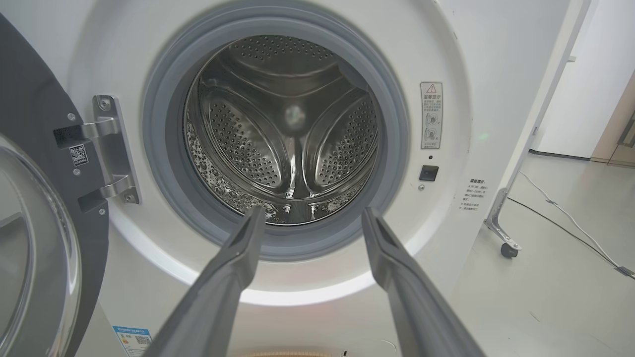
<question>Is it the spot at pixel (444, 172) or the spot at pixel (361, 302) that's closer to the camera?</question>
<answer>spot at pixel (444, 172)</answer>
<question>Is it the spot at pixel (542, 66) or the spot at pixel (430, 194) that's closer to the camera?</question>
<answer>spot at pixel (542, 66)</answer>
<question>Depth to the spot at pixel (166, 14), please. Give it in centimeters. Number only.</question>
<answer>22.3</answer>
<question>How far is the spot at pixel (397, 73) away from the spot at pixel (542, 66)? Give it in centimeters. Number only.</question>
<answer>14.5</answer>
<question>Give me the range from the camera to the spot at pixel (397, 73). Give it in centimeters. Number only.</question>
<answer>25.3</answer>
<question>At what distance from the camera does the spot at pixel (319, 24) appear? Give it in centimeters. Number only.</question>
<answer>24.0</answer>
